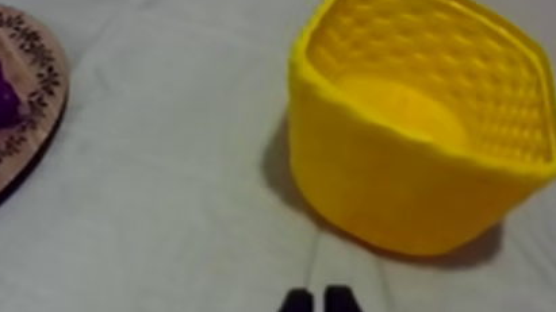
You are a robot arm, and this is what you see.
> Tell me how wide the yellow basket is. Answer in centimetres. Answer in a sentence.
The true width of the yellow basket is 15.8 cm.
